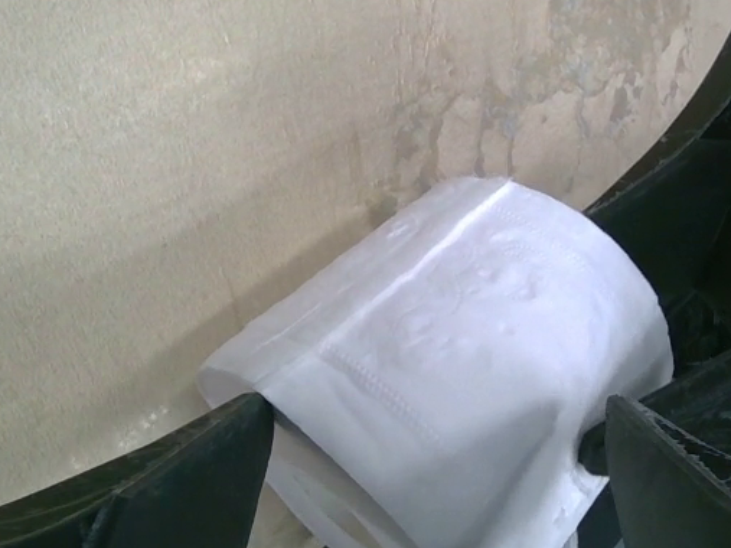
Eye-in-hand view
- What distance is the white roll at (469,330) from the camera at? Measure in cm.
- approx. 15.3cm
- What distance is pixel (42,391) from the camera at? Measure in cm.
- approx. 19.1cm
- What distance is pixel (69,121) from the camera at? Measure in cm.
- approx. 19.3cm
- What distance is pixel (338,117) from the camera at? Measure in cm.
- approx. 23.8cm
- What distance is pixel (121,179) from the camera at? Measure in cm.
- approx. 20.0cm
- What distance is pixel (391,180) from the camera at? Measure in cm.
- approx. 25.2cm
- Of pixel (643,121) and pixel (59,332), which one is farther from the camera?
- pixel (643,121)
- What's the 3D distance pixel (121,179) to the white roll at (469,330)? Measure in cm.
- approx. 11.6cm
